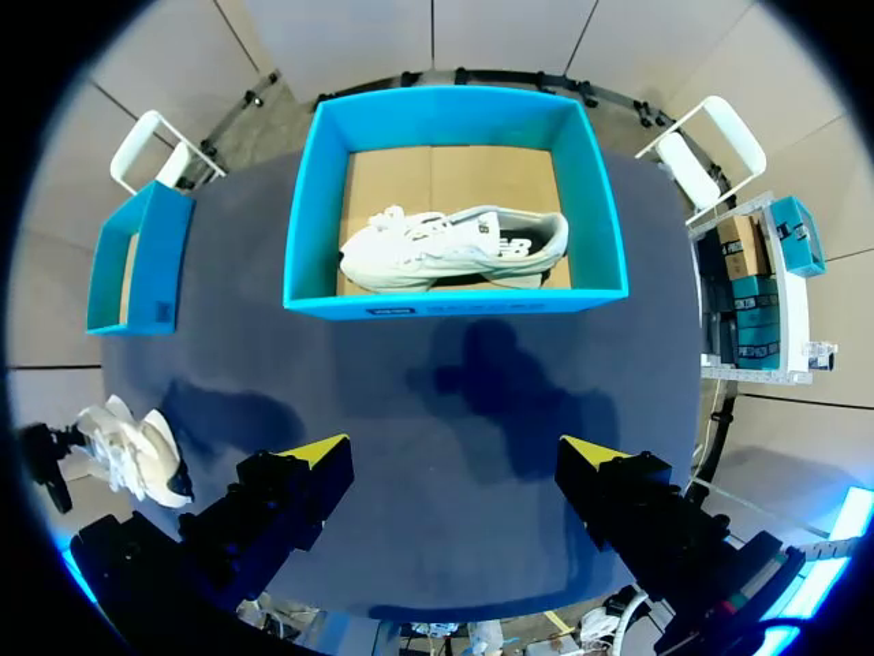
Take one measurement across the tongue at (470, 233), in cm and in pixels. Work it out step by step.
Physical span ≈ 4.9 cm
Opposite edges: (454, 233), (499, 233)
Span in the image = 499 − 454 = 45 px
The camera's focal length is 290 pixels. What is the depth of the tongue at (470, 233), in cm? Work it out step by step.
Depth = focal length × physical span ÷ span in the image = 290 × 4.9 ÷ 45 = 31.6 cm
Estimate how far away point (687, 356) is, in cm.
42.1
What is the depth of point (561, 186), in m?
0.400
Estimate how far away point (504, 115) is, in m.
0.335
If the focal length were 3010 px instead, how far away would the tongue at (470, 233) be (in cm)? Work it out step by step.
Depth = focal length × physical span ÷ span in the image = 3010 × 4.9 ÷ 45 = 327.8 cm
